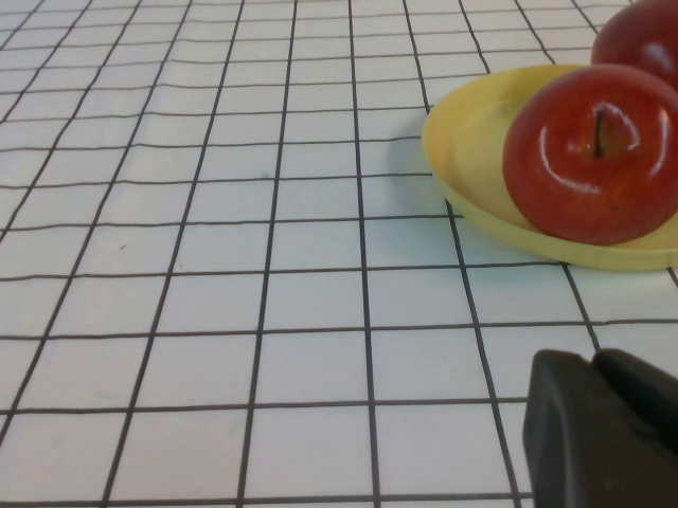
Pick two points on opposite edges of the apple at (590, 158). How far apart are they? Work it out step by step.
Real size ~ 7.5 cm
Edges: (590, 67), (590, 242)
Apparent size = 242 - 67 = 175 px
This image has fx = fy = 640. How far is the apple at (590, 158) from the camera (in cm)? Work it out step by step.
Depth = focal length * real size / apparent size = 640 * 7.5 / 175 = 27.4 cm
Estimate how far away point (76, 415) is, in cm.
25.3
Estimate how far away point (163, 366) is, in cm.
26.9
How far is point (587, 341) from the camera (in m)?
0.27
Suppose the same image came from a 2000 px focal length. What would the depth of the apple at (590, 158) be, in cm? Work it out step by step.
Depth = focal length * real size / apparent size = 2000 * 7.5 / 175 = 85.7 cm
